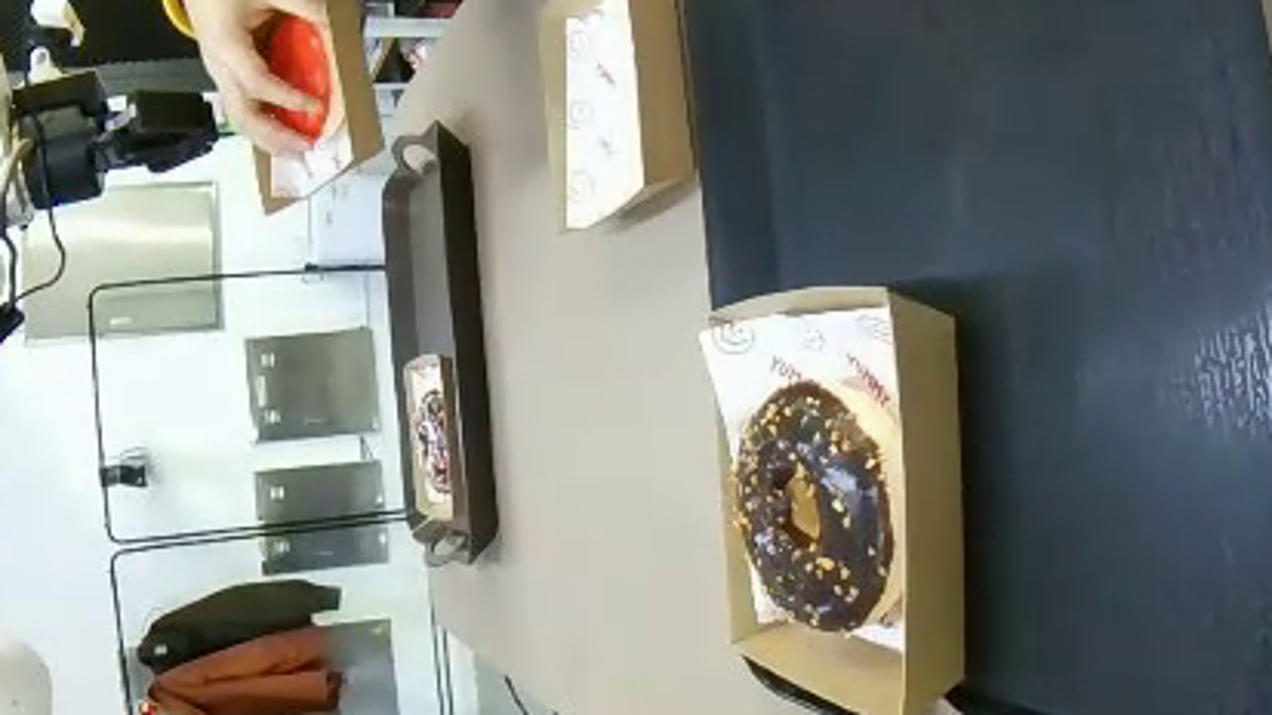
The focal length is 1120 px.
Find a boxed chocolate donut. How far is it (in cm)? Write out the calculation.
Pixel: (833, 377)
Opposite edges: (824, 292), (854, 710)
Span in the image = √((854 - 824)² + (710 - 292)²) = 419 px
True span ≈ 15.2 cm
Depth = focal length × true span / span in the image = 1120 × 15.2 / 419 = 40.6 cm
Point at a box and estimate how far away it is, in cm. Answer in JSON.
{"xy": [586, 84], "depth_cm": 62.3}
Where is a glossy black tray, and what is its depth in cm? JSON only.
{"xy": [974, 32], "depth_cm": 32.4}
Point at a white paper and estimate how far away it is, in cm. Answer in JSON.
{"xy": [756, 355], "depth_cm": 43.1}
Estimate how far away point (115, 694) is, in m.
4.145
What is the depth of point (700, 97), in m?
0.460
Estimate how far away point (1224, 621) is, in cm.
26.0
